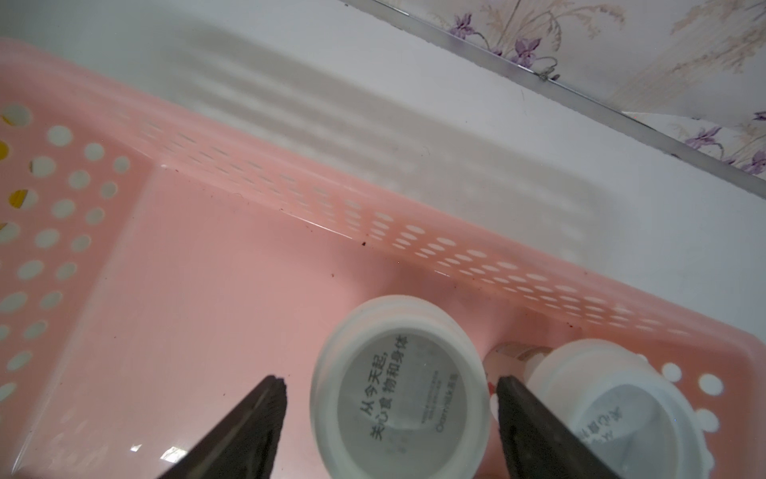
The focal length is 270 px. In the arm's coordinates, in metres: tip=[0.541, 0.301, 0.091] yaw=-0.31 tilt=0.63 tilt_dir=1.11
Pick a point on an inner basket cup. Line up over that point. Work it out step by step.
Inner basket cup: at (397, 390)
Going straight down, the gripper lands at: (383, 389)
Offset right in the image ≈ 0.004 m
Offset up in the image ≈ -0.001 m
Image right, in the arm's axes = (cos(yaw), sin(yaw)) = (cos(-0.31), sin(-0.31)) = (0.952, -0.305)
Image up, in the arm's axes = (-sin(yaw), cos(yaw)) = (0.305, 0.952)
Move = offset right × image right + offset up × image up = 0.004 × (0.952, -0.305) + (-0.001) × (0.305, 0.952) = (0.004, -0.002) m
Goal = tip + move = (0.541, 0.301) + (0.004, -0.002) = (0.545, 0.299) m
Length of the move = √(0.004² + (-0.002)²) = 0.004 m
Lined up before the move (within 0.02 m)? 0.004 < 0.02, so yes
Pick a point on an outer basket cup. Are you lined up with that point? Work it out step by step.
Outer basket cup: at (613, 410)
Going straight down, the gripper lands at: (383, 389)
Offset right in the image ≈ 0.091 m
Offset up in the image ≈ -0.010 m
Image right, in the arm's axes = (cos(yaw), sin(yaw)) = (cos(-0.31), sin(-0.31)) = (0.952, -0.305)
Image up, in the arm's axes = (-sin(yaw), cos(yaw)) = (0.305, 0.952)
Move = offset right × image right + offset up × image up = 0.091 × (0.952, -0.305) + (-0.010) × (0.305, 0.952) = (0.084, -0.037) m
Goal = tip + move = (0.541, 0.301) + (0.084, -0.037) = (0.625, 0.264) m
Length of the move = √(0.084² + (-0.037)²) = 0.092 m
Lined up (within 0.02 m)? 0.092 ≥ 0.02, so no
